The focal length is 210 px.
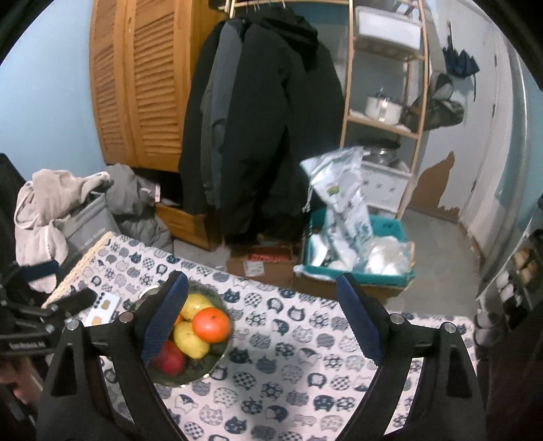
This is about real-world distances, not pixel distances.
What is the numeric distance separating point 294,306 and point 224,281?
17.4 centimetres

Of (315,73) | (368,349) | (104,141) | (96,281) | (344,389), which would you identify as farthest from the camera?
(104,141)

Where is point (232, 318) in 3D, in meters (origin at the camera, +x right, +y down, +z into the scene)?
(-0.063, 0.206, 0.403)

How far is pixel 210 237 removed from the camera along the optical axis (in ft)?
3.277

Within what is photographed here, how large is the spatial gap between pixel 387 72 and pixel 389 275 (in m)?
0.885

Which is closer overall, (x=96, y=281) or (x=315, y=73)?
(x=96, y=281)

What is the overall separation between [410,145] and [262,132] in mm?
794

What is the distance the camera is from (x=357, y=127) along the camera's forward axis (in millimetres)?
837

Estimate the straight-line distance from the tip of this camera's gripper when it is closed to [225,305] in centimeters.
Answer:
33.0

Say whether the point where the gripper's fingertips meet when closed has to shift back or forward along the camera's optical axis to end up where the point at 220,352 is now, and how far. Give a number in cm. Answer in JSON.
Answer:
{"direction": "forward", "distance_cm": 20.6}

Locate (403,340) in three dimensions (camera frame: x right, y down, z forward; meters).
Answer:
(0.054, 0.046, 0.057)

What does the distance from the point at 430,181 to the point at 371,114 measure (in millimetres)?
1114

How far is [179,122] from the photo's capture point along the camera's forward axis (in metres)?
0.672

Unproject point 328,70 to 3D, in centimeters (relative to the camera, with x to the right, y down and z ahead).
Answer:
(26.5, -59.9, 65.6)

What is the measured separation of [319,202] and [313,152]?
19.8 centimetres

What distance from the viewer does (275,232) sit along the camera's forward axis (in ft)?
3.254

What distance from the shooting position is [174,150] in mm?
755

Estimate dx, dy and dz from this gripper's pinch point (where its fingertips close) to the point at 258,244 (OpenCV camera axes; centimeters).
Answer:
(-2.1, 7.7, 81.2)

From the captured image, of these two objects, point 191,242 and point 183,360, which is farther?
point 191,242

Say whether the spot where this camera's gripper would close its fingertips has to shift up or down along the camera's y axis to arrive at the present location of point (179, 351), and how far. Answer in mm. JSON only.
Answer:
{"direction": "down", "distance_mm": 200}

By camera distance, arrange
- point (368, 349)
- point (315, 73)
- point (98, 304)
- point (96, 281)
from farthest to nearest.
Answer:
1. point (315, 73)
2. point (96, 281)
3. point (98, 304)
4. point (368, 349)

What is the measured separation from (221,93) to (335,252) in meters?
0.581

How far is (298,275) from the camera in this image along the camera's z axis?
0.593 m

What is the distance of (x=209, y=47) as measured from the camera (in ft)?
1.609

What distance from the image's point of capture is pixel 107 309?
38.3 cm

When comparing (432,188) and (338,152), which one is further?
(432,188)

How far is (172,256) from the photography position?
1.723 feet
